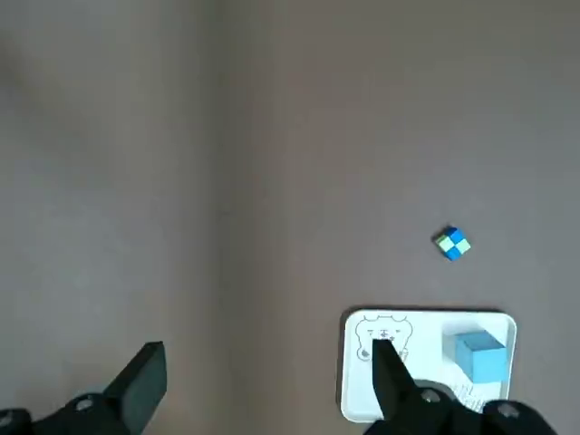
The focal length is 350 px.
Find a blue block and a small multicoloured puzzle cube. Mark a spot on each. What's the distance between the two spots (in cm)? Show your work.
Blue block: pixel (480, 355), depth ≈ 57.2 cm
Small multicoloured puzzle cube: pixel (451, 240), depth ≈ 58.9 cm
Difference in the image plane ≈ 19.3 cm
Depth difference = 58.9 − 57.2 = 1.7 cm
Straight-line distance = √(difference in the image plane² + depth difference²) = √(19.3² + 1.7²) = 19.4 cm
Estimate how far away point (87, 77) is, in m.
0.568
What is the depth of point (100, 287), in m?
0.621
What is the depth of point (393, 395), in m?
0.105
